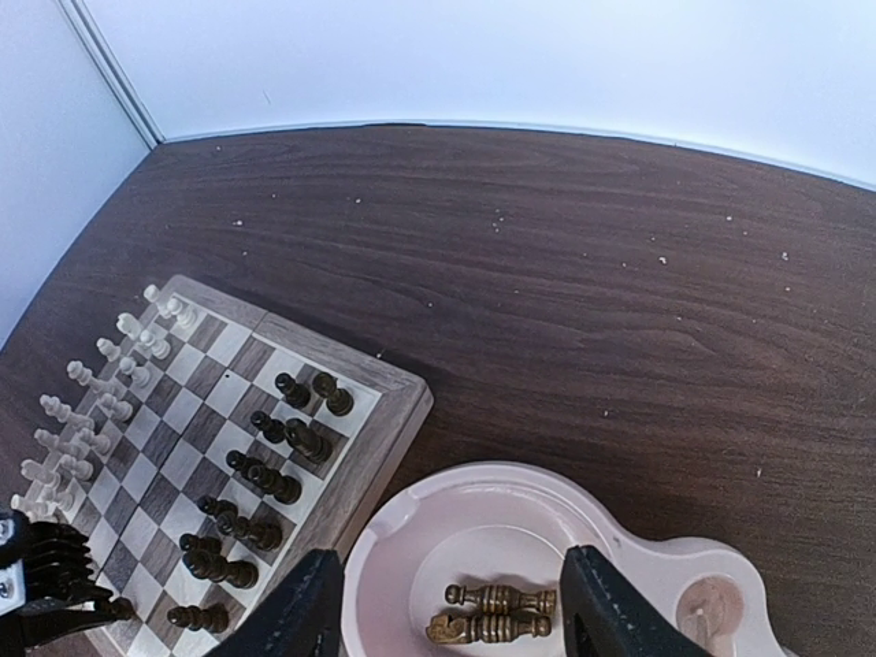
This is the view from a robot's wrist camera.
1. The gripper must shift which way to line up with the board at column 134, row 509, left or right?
left
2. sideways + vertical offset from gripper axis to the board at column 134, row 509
left by 9 in and down by 5 in
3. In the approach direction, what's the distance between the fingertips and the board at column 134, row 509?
approx. 5 in
